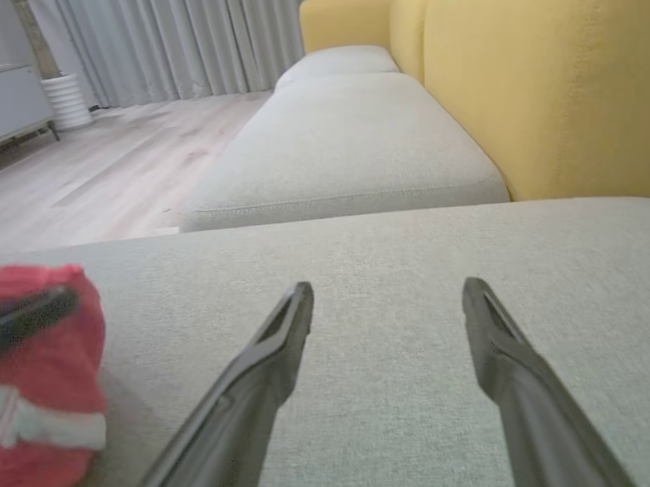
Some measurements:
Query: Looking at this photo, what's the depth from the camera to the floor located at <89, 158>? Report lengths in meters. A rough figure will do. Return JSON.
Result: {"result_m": 2.35}
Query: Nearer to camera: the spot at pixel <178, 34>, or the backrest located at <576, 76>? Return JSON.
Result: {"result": "backrest located at <576, 76>"}
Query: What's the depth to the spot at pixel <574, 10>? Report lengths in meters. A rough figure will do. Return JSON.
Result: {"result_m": 0.43}
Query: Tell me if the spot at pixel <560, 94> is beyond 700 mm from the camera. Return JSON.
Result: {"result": false}
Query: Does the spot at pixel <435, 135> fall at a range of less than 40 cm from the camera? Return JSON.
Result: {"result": false}
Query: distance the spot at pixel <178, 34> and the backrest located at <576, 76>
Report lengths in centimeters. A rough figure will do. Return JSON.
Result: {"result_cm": 380}
